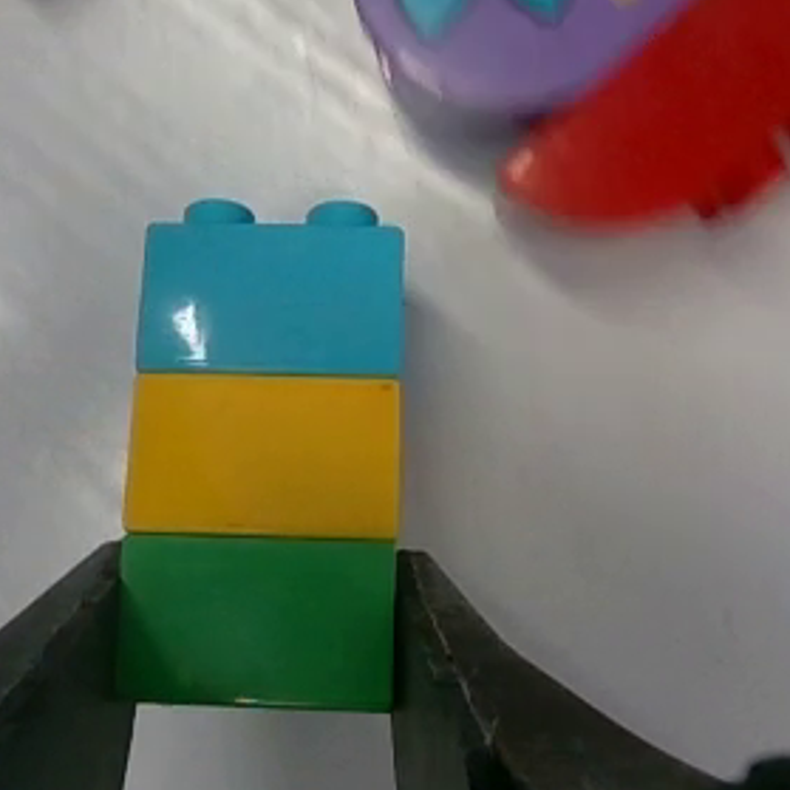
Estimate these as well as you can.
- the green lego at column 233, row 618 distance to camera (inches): 5
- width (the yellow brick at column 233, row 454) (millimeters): 18
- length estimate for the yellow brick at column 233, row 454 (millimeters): 31
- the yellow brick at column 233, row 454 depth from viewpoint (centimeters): 13
